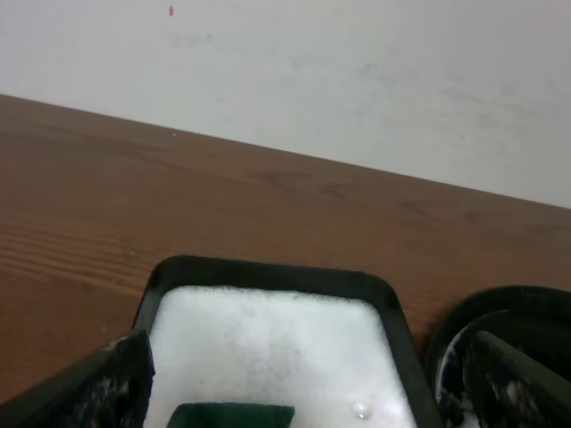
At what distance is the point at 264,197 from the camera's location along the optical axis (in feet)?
1.555

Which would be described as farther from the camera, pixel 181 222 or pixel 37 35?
pixel 37 35

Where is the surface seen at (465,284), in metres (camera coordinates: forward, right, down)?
(0.396, 0.191, 0.075)

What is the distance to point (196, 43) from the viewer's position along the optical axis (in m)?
0.535

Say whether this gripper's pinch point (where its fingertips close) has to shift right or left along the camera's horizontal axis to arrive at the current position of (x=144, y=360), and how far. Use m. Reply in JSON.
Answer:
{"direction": "left", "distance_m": 0.039}

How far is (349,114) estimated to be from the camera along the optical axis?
1.859 feet

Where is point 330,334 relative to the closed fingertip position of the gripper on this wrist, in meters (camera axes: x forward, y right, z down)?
(0.196, 0.029, 0.058)

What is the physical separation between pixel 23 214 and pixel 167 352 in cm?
22.4

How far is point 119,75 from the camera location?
0.567 meters

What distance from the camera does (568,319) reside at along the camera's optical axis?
359mm

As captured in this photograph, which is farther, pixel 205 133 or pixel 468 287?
pixel 205 133

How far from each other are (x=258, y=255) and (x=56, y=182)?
0.770 feet

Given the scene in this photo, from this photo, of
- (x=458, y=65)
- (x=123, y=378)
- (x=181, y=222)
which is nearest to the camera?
(x=123, y=378)

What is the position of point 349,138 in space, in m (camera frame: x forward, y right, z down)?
(0.585, 0.098, -0.115)

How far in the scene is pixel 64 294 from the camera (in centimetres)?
30.3

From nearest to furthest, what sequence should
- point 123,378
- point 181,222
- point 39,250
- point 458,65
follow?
point 123,378 → point 39,250 → point 181,222 → point 458,65

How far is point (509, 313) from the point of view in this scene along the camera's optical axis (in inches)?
13.90

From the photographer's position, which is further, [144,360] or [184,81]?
[184,81]

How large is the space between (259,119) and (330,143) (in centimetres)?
11.2

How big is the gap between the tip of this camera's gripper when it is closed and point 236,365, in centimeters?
17.9

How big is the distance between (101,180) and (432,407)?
1.304 ft

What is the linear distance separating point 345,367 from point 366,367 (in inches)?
0.65

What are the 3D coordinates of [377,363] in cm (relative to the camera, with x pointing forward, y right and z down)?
(27.8, 6.8, 10.9)

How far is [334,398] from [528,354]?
189 mm

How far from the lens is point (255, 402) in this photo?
239 millimetres

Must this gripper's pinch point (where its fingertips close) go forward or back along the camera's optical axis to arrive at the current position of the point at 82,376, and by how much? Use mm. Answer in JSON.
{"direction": "back", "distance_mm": 24}

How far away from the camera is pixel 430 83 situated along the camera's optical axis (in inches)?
21.02
